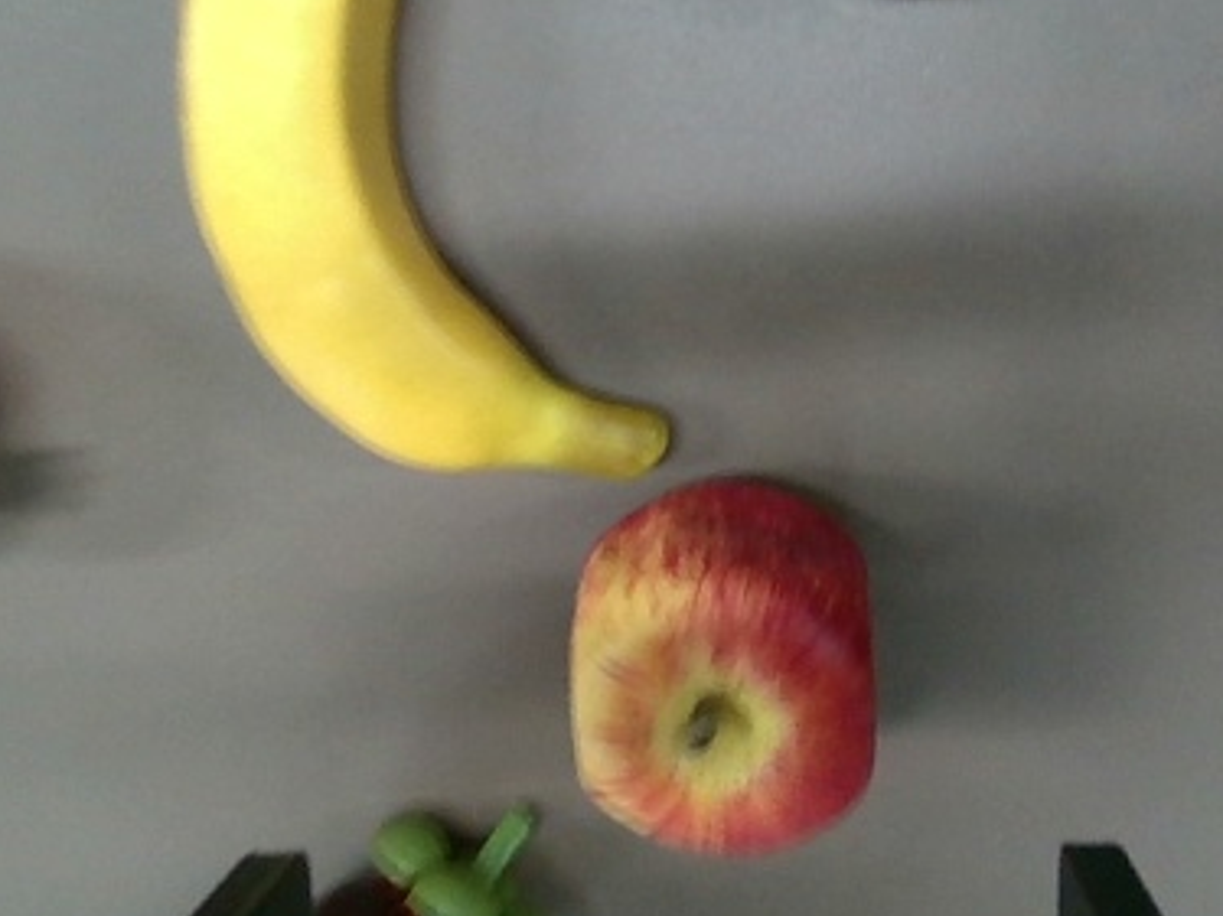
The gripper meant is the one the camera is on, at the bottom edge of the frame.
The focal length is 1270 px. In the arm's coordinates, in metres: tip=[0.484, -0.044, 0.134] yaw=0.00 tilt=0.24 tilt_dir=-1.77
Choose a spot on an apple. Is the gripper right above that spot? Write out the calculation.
Apple: pixel (722, 712)
Where the gripper would land: (741, 569)
Error right in the picture ≈ -0.003 m
Error up in the picture ≈ -0.026 m
Picture right, in the arm's axes = (cos(yaw), sin(yaw)) = (cos(0.00), sin(0.00)) = (1.000, 0.000)
Picture up, in the arm's axes = (-sin(yaw), cos(yaw)) = (0.000, 1.000)
Move = error right × picture right + error up × picture up = -0.003 × (1.000, 0.000) + (-0.026) × (0.000, 1.000) = (-0.003, -0.026) m
New position = tip + move = (0.484, -0.044) + (-0.003, -0.026) = (0.481, -0.070) m
Distance to move = √((-0.003)² + (-0.026)²) = 0.026 m
Lined up (within 0.02 m)? 0.026 ≥ 0.02, so no
